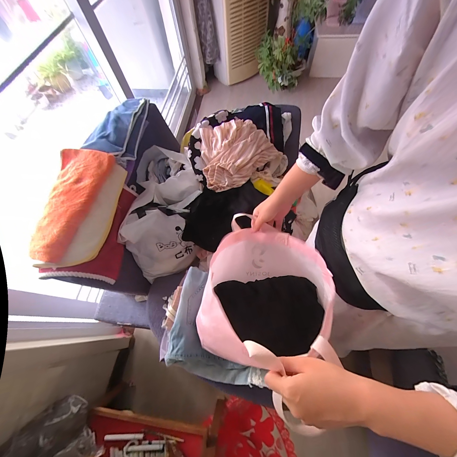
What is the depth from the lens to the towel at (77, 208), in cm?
62.4
